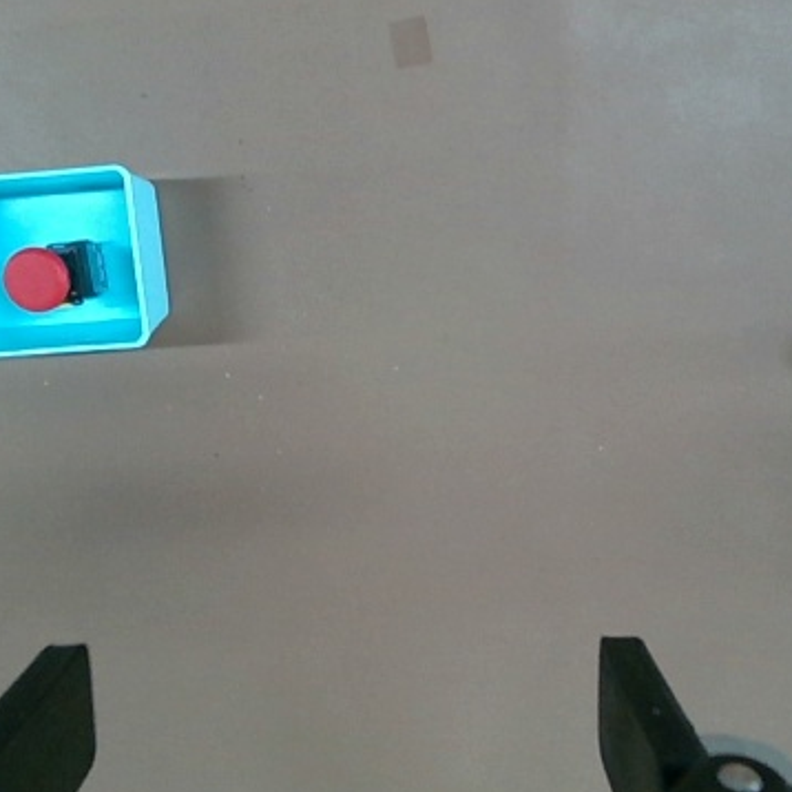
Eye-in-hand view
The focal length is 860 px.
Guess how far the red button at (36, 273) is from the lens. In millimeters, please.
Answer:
About 497mm.
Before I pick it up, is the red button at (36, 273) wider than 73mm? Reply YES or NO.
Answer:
NO.
